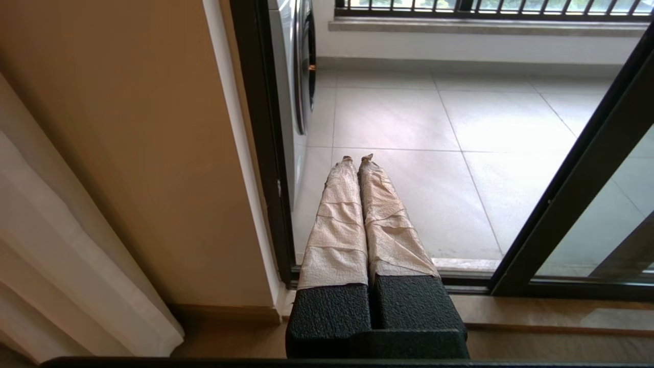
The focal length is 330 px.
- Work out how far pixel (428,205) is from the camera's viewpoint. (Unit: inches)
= 50.9
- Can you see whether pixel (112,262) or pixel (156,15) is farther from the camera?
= pixel (112,262)
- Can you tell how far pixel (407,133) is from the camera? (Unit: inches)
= 63.5
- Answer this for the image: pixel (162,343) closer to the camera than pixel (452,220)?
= Yes
